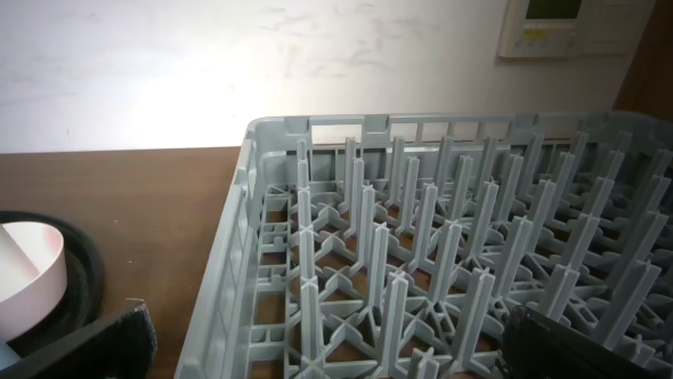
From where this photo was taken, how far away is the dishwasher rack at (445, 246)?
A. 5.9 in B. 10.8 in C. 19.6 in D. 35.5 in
B.
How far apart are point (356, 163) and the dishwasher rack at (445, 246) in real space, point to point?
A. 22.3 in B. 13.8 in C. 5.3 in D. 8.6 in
C.
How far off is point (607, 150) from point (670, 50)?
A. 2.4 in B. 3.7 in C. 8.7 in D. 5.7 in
C.
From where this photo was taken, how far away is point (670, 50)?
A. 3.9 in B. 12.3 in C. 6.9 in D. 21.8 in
D.
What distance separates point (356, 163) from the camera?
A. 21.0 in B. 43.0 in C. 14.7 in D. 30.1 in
C.
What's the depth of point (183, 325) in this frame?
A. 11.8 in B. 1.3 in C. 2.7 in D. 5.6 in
A.
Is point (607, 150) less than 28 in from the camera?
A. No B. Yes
B.
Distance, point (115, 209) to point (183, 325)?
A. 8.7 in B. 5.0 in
A.
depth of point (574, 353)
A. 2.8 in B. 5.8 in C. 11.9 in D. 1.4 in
A.
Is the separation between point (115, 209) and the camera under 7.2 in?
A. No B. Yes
A.
